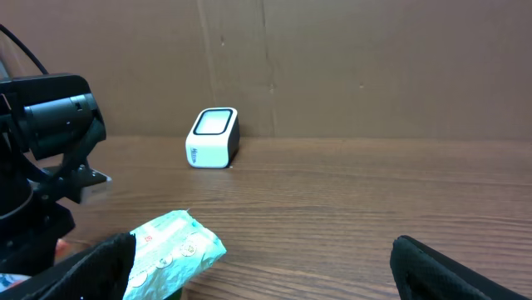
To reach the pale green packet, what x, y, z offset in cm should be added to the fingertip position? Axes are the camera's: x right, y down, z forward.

(-6.7, 4.5, 12.0)

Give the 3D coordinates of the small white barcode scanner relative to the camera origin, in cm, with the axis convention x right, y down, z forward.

(-9.7, -2.0, 52.2)

